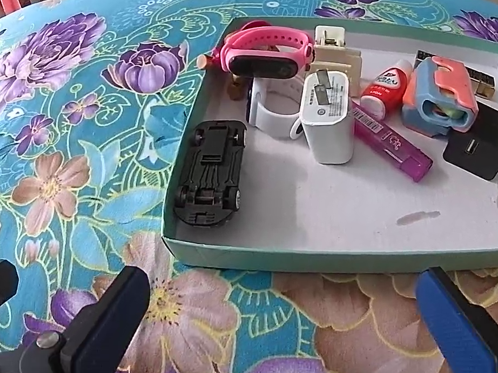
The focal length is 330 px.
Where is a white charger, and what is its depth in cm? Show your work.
Location: (328, 124)
Edges: (300, 120), (351, 115)
Apparent span = sqrt((351 - 300)^2 + (120 - 115)^2) = 51 px
Physical span ≈ 2.9 cm
Depth = focal length * physical span / apparent span = 330 * 2.9 / 51 = 18.8 cm
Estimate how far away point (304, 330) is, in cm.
15.5
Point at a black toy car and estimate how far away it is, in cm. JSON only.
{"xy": [210, 173], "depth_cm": 18.5}
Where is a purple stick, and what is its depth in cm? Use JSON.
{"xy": [392, 143], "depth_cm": 21.2}
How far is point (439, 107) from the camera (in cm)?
19.3
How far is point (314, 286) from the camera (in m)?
0.170
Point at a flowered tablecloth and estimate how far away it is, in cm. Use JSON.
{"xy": [65, 130], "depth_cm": 24.2}
